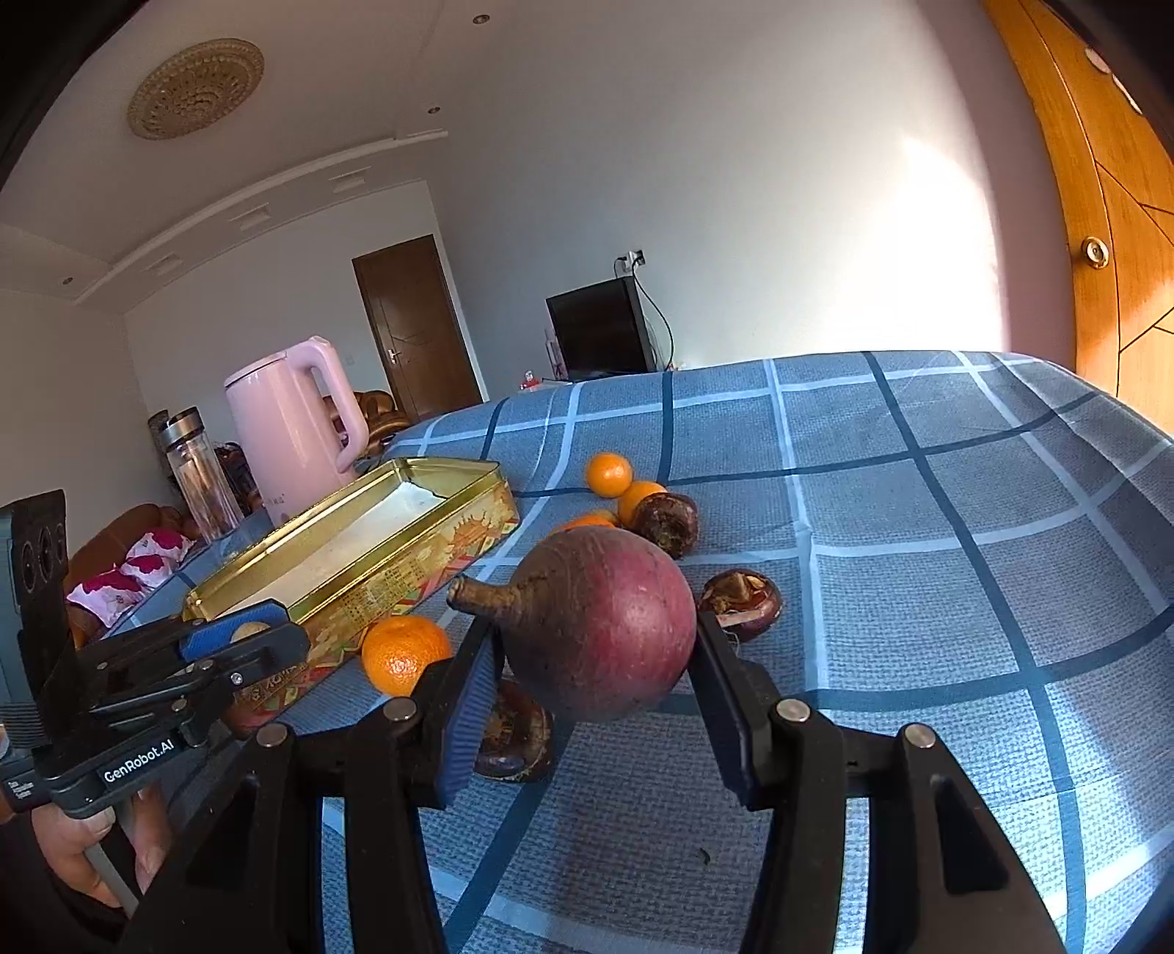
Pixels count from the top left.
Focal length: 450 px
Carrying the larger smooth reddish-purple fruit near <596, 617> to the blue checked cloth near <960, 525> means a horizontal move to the right in the frame.
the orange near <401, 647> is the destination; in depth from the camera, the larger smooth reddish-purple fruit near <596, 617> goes farther
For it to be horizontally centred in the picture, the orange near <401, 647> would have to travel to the right.
